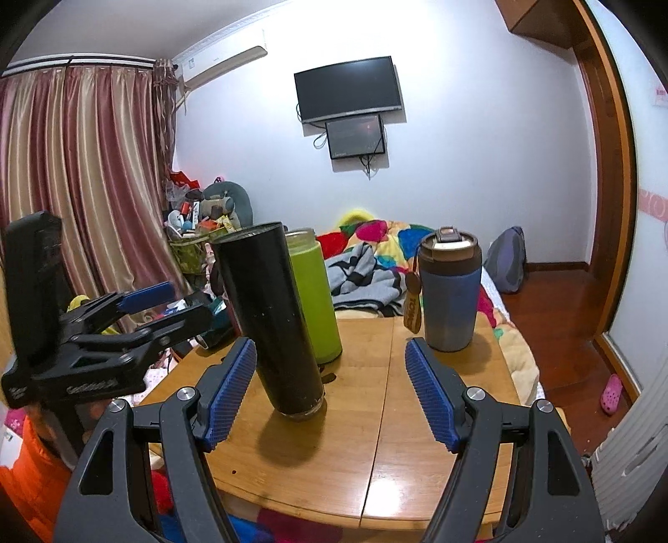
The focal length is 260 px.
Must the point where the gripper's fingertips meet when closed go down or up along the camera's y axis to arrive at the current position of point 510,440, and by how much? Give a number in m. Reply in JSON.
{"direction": "down", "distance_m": 0.021}

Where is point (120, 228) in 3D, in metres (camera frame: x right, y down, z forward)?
(-1.559, -0.367, 1.435)

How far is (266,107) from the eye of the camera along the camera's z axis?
1703 mm

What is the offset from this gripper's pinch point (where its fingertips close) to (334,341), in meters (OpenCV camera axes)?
(0.007, 0.052, 0.219)

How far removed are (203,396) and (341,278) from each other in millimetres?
754

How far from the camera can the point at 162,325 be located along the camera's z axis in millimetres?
129

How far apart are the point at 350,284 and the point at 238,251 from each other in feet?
2.070

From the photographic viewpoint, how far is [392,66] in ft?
4.313

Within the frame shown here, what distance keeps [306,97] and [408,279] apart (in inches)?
72.27

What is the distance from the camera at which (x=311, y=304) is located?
318mm

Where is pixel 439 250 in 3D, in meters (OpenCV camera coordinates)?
(0.121, -0.029, 0.263)

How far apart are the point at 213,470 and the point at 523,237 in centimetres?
203.4

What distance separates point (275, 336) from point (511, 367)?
491 mm

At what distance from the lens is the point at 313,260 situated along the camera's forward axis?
0.996 feet

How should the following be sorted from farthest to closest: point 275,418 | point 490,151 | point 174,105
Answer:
point 174,105 > point 490,151 > point 275,418

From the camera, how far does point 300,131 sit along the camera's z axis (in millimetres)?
1744

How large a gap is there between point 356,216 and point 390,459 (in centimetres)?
185.7

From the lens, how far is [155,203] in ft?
5.873

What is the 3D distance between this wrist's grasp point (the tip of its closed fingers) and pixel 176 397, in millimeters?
79

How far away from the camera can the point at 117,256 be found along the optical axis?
1.404 meters

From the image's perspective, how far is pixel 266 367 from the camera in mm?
226

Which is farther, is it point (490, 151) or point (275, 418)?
point (490, 151)

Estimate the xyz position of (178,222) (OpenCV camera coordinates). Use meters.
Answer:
(-1.288, -0.468, 1.912)

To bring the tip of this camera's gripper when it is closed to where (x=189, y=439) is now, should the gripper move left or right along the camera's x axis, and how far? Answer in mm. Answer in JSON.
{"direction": "left", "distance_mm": 41}

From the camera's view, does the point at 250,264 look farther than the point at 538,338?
No

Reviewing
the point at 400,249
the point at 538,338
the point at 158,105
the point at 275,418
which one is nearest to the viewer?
the point at 275,418

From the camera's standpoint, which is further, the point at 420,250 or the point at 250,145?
the point at 250,145
